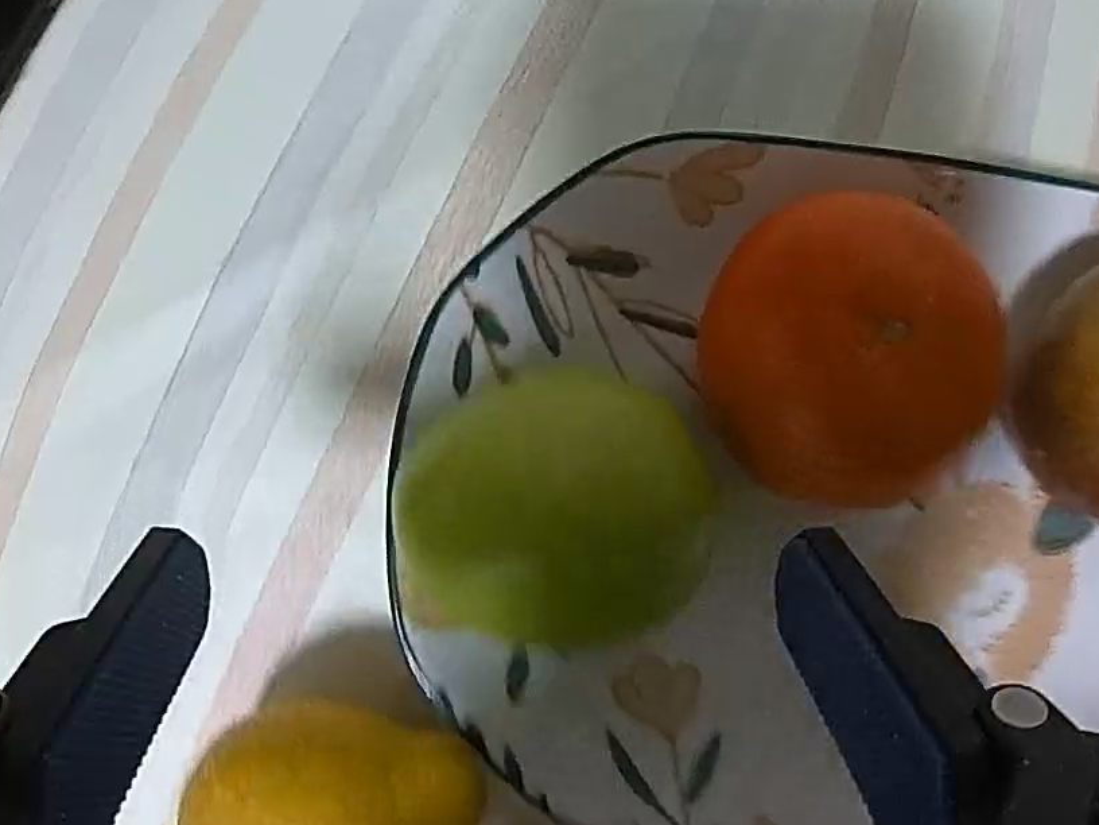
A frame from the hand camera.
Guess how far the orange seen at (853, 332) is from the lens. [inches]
5.3in.
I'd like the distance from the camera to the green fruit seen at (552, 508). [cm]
13.0cm.
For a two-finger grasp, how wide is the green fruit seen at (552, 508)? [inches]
2.2in.
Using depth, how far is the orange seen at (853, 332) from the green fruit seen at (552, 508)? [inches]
2.4in.
